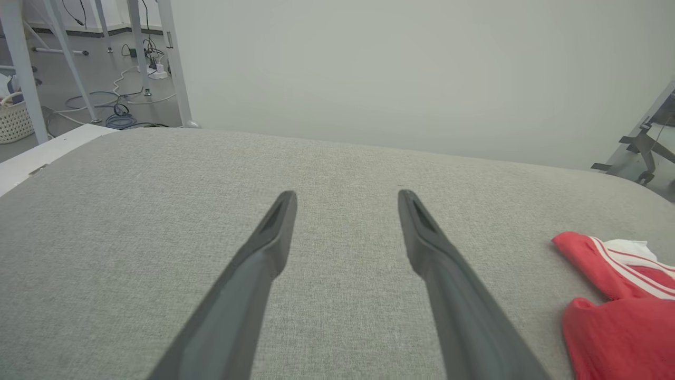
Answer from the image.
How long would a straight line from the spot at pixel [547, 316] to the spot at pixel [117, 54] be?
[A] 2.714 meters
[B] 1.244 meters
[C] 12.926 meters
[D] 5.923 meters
[A]
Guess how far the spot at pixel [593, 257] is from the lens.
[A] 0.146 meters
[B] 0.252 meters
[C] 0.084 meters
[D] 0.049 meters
[B]
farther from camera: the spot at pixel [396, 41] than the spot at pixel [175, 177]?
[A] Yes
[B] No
[A]
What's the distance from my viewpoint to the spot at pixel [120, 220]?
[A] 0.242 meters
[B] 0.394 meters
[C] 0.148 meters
[A]
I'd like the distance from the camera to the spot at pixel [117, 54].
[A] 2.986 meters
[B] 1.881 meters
[B]
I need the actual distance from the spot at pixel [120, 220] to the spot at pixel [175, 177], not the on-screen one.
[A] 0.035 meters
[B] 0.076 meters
[B]
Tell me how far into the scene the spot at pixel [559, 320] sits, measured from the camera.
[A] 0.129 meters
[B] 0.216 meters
[B]
